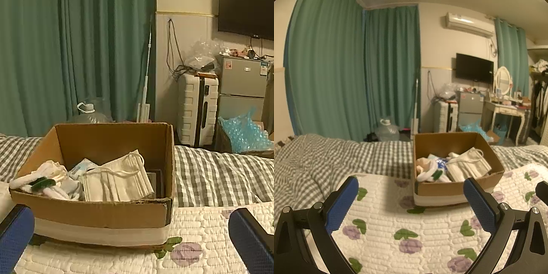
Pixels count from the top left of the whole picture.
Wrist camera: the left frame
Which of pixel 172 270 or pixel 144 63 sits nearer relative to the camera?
pixel 172 270

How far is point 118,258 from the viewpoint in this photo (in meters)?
0.294

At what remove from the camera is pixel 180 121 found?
188.2cm

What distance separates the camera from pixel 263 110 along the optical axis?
1.848 meters

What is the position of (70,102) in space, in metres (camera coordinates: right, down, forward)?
(-0.663, -0.345, 2.245)

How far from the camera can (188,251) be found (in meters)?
0.300

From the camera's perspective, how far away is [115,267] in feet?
0.919

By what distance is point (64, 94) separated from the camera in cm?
220.6

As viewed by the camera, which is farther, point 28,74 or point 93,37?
point 93,37

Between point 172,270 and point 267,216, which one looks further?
point 267,216

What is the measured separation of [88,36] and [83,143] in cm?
189.2

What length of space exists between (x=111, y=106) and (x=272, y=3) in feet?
6.096

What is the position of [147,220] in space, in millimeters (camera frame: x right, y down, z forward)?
(12, 100, 266)

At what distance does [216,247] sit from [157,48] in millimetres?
1942

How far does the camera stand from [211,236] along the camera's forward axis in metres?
0.317

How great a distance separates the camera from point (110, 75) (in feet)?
7.134

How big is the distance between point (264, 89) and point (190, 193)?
1.595 metres
